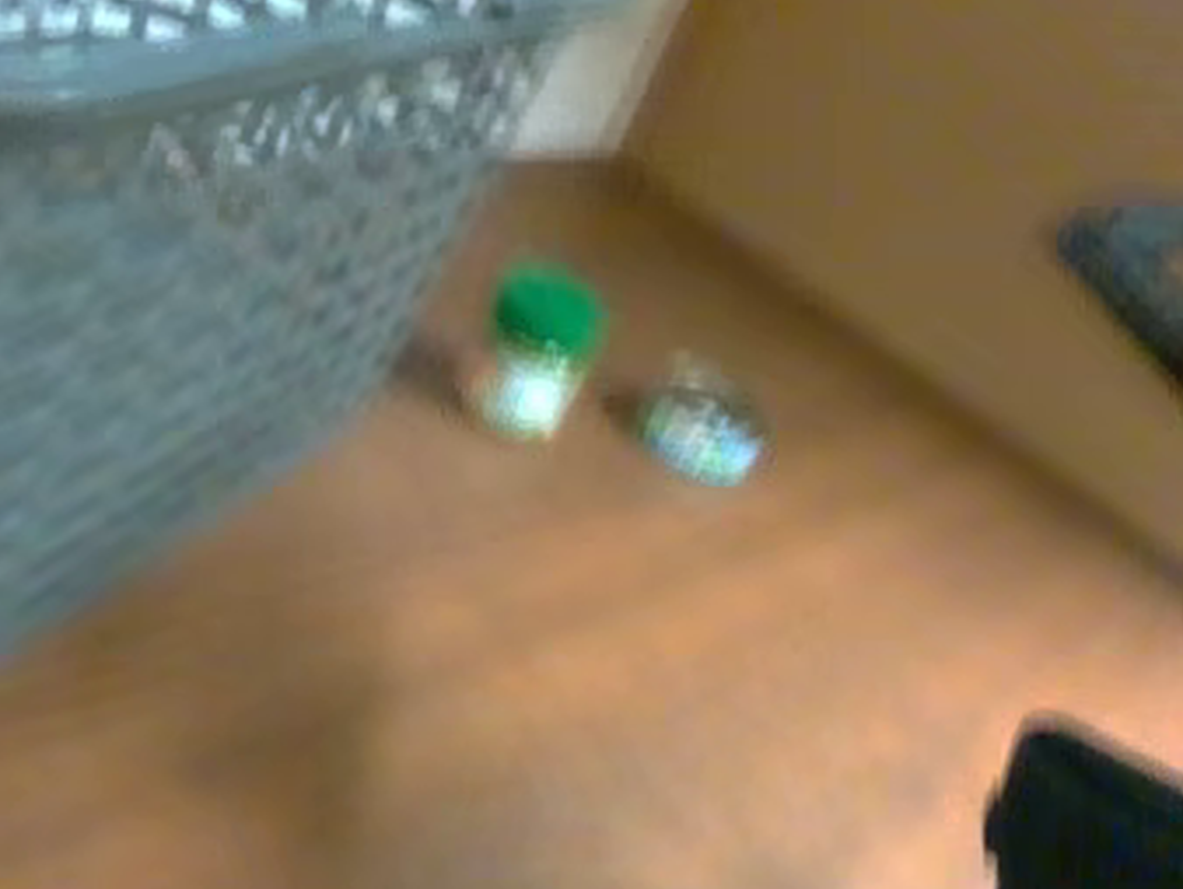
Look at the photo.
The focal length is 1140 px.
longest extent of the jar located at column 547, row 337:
10.3 cm.
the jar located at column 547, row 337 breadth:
5.9 cm.
